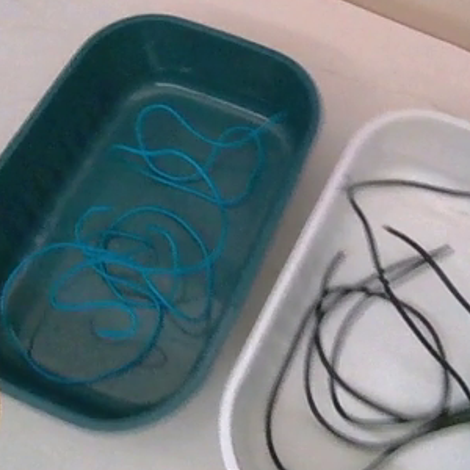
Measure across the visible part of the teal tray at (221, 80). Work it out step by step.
True span ≈ 24.2 cm
Opposite edges: (25, 401), (211, 30)
Span in the image = √((211 − 25)² + (401 − 30)²) = 415 px
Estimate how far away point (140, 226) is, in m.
0.405
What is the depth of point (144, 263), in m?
0.393
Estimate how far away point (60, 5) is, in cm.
49.4
